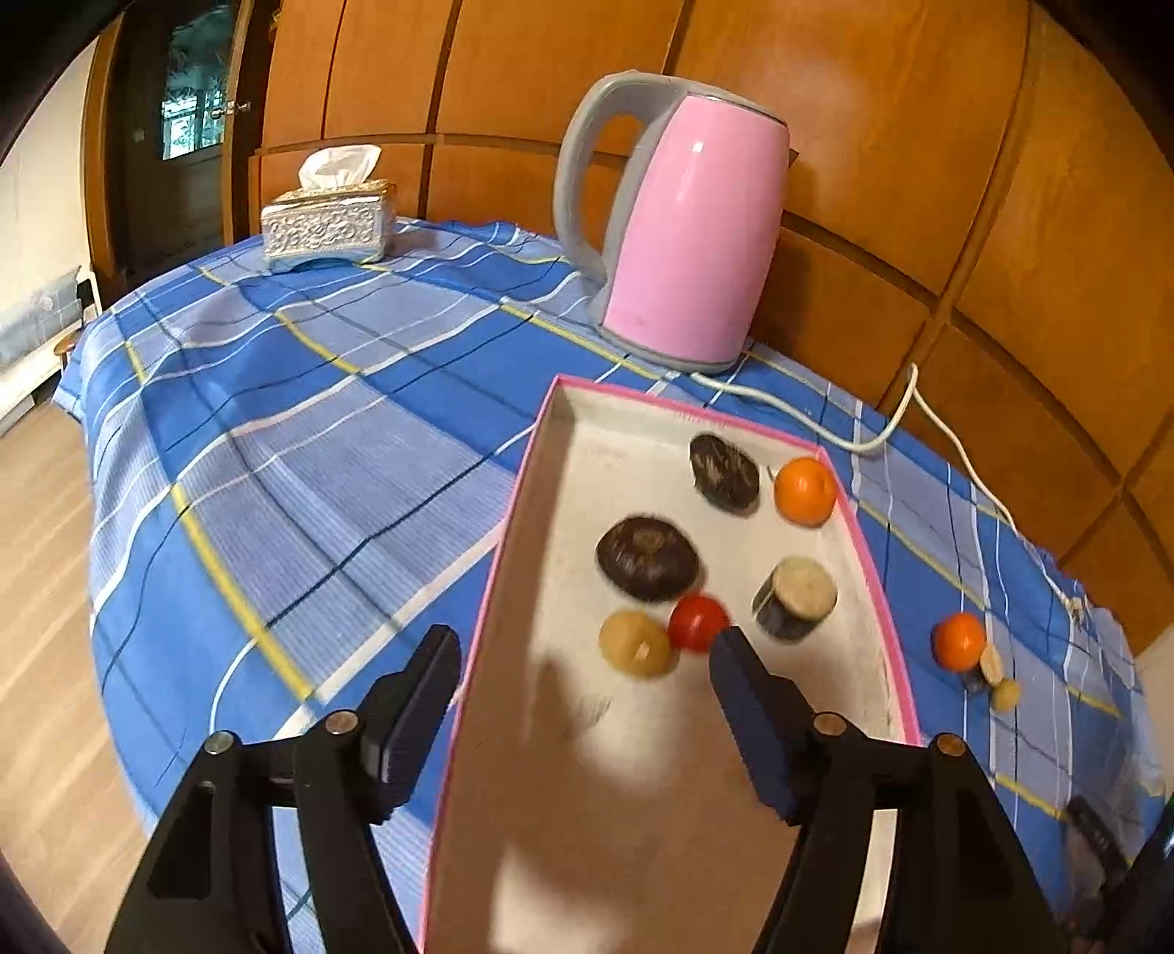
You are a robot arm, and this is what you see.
which is longer irl, the orange at [806, 489] or the pale yellowish fruit at [635, 643]
the orange
To reach the blue plaid cloth at [294, 441], which way would the orange at [806, 489] need to slide across the image, right or left?
left
Relative to the pink kettle, is the pink-rimmed box at [513, 528] farther from or closer to the camera?
closer
